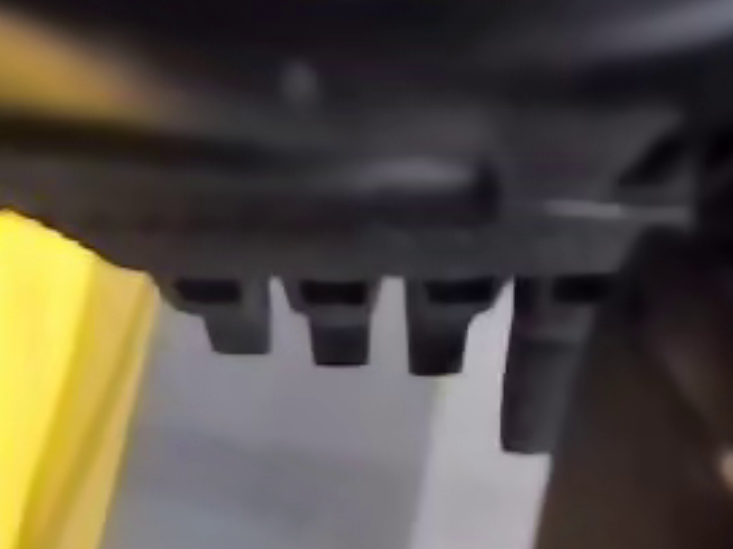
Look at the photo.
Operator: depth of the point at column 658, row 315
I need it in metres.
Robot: 0.055 m
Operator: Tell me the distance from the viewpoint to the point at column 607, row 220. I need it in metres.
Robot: 0.062 m
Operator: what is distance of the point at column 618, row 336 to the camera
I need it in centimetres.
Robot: 5.9 cm
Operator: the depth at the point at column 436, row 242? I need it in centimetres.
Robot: 6.7 cm
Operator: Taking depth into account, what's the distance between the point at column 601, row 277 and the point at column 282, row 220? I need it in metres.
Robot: 0.033 m
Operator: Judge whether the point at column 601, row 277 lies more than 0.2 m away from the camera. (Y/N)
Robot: N
